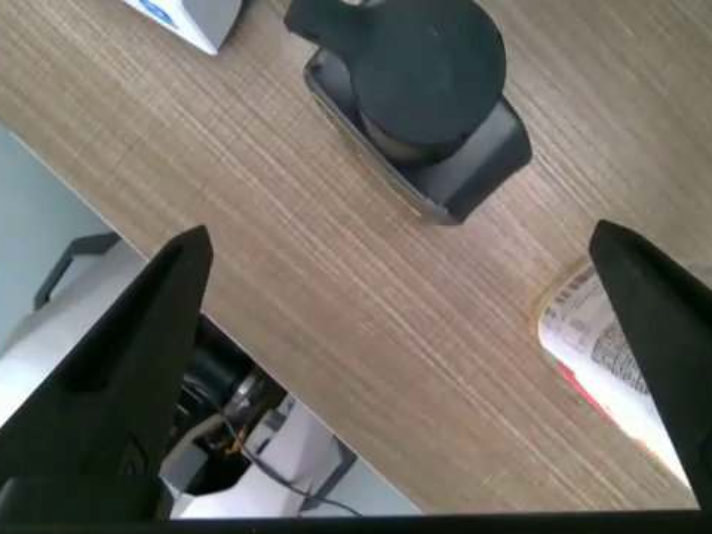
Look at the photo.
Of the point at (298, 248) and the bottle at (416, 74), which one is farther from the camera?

point at (298, 248)

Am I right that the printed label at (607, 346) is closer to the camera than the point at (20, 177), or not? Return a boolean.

true

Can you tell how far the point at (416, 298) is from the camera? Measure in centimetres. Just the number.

21.6

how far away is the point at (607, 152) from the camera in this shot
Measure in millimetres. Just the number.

204

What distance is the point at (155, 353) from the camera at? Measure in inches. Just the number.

3.5

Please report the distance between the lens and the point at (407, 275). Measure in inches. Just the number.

8.5

